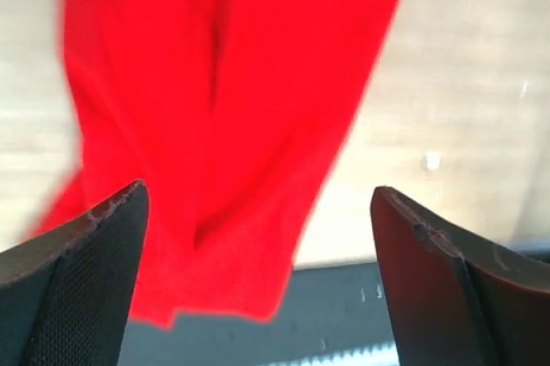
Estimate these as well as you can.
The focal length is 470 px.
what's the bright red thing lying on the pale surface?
it looks like a piece of red cloth with some folds in it.

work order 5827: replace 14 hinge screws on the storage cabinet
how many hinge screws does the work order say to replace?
14 hinge screws

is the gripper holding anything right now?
no, nothing between the fingers

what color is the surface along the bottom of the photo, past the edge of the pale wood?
it's a dark grey.

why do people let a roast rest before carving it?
resting helps the meat hold on to its juices when it's cut.

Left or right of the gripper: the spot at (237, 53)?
left

